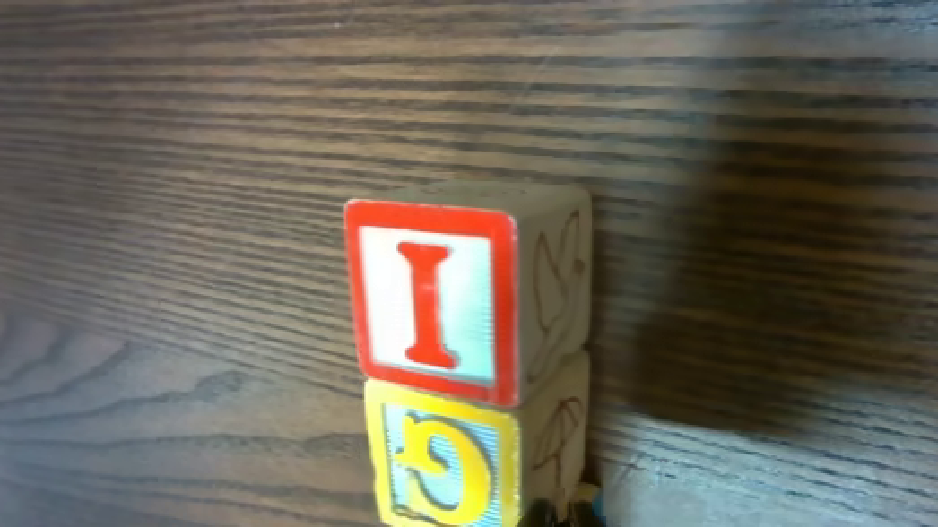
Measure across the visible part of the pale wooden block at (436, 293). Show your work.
Real size ≈ 4.0 cm
Edge pixels: (352, 293), (589, 293)
Size in the image = 589 - 352 = 237 px
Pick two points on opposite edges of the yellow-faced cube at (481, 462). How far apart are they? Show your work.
Real size ≈ 3.9 cm
Edge pixels: (375, 477), (583, 449)
Size in the image = sqrt((583 - 375)^2 + (477 - 449)^2) = 210 px
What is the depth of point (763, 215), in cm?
9.4
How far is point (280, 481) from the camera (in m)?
0.165
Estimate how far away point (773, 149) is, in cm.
9.0
